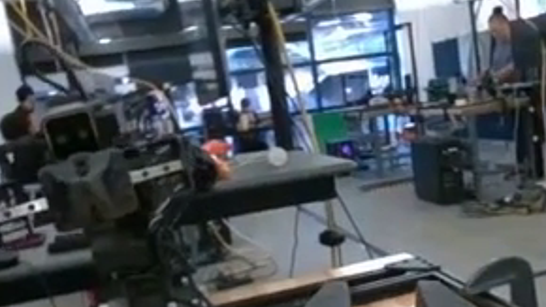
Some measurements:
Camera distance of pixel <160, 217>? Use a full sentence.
From the viewpoint of this photo, pixel <160, 217> is 0.62 meters away.

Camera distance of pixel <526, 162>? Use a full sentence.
From the viewpoint of this photo, pixel <526, 162> is 4.61 meters away.

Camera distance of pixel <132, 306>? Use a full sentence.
From the viewpoint of this photo, pixel <132, 306> is 0.72 meters away.

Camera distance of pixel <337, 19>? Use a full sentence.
From the viewpoint of this photo, pixel <337, 19> is 5.43 meters away.

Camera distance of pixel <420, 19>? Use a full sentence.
From the viewpoint of this photo, pixel <420, 19> is 5.35 meters away.

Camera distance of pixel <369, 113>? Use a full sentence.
From the viewpoint of this photo, pixel <369, 113> is 5.36 meters away.

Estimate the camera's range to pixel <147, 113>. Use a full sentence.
The z-distance from the camera to pixel <147, 113> is 0.69 meters.

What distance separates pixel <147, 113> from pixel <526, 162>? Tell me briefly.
Straight-line distance, pixel <147, 113> to pixel <526, 162>: 4.45 meters.

